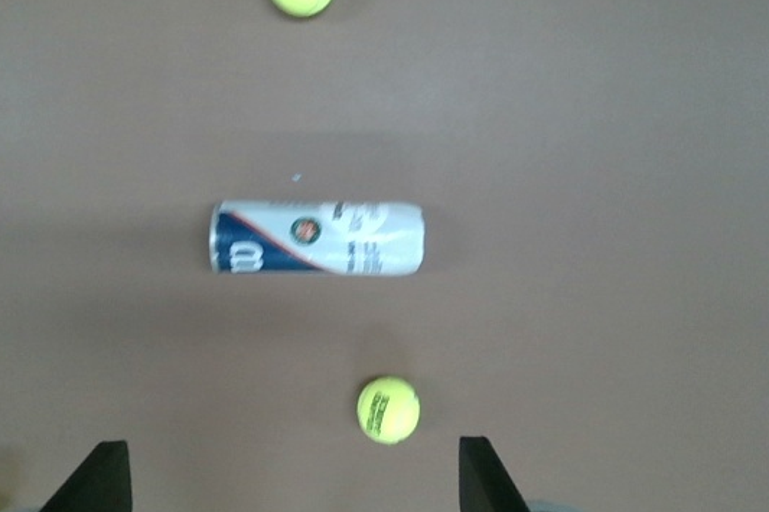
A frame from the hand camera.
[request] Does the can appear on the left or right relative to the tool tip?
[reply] right
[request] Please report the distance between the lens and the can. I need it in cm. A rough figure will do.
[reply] 55
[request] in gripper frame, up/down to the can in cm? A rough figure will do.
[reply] 2 up
